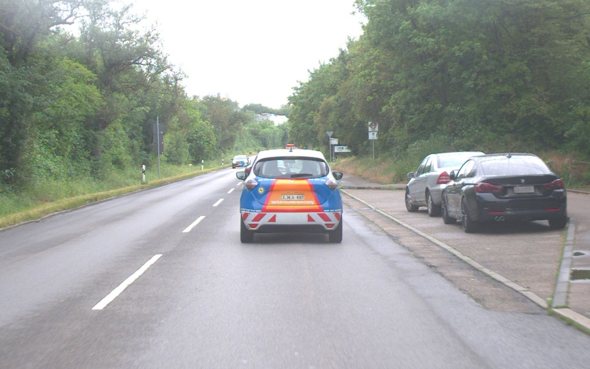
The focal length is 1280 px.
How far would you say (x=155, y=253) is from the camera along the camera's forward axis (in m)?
19.4

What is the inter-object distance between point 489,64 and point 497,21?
241 inches

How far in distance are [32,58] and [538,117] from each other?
831 inches

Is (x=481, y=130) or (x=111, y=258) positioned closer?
(x=111, y=258)

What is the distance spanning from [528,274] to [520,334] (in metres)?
5.29

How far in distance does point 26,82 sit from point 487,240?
22.7m

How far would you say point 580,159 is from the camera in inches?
2024

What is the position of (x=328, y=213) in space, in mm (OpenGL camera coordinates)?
(526, -445, -20153)

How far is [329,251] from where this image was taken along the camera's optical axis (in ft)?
64.9

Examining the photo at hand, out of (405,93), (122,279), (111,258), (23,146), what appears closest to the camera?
(122,279)

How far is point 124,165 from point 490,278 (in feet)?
200

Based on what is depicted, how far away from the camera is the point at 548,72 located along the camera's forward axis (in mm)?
57365

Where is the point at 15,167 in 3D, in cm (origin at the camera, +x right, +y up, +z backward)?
(-972, 60, -4457)

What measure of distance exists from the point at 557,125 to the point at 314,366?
45089mm

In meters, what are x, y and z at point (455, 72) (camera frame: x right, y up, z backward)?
(7.16, 4.93, -57.18)

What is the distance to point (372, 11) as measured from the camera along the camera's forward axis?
55252 millimetres

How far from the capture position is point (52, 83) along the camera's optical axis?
1713 inches

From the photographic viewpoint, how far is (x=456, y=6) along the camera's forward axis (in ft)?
172

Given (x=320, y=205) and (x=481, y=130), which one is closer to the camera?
(x=320, y=205)

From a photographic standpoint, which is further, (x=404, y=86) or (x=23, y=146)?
(x=404, y=86)

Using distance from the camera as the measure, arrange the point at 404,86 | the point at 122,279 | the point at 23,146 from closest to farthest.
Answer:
the point at 122,279 < the point at 23,146 < the point at 404,86

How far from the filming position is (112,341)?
1037 centimetres

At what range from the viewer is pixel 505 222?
23377 mm
